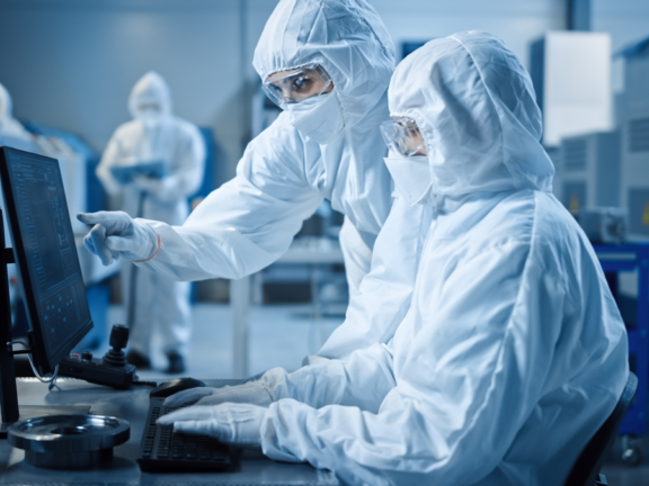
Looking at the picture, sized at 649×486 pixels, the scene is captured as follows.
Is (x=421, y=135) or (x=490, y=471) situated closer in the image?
(x=490, y=471)

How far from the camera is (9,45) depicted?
17.1 ft

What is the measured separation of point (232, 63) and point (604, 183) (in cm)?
316

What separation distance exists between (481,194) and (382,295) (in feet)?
1.28

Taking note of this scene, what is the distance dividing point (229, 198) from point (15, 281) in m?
1.34

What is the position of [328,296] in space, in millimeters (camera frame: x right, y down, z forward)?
(21, 289, 3489)

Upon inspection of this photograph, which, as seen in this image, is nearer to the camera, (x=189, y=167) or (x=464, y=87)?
(x=464, y=87)

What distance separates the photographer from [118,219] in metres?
1.21

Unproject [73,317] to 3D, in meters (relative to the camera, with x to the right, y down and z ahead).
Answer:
(-0.39, 0.12, 0.99)

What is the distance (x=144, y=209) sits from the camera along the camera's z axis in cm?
363

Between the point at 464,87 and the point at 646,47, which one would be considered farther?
the point at 646,47

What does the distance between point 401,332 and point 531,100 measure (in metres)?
0.38

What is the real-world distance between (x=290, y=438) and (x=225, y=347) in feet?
10.6

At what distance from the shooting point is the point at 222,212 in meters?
1.50

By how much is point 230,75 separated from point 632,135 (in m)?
3.26

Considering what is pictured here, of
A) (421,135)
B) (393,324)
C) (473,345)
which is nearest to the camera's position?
(473,345)

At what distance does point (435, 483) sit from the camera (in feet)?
2.50

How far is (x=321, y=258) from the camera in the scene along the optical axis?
2.75m

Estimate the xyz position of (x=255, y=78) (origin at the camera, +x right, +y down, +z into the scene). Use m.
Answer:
(-0.58, -1.37, 5.36)

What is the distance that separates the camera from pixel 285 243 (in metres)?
1.59

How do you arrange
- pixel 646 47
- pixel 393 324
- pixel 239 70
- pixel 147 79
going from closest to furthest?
pixel 393 324 < pixel 646 47 < pixel 147 79 < pixel 239 70

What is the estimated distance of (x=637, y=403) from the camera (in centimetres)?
223

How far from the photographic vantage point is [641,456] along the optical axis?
88.7 inches
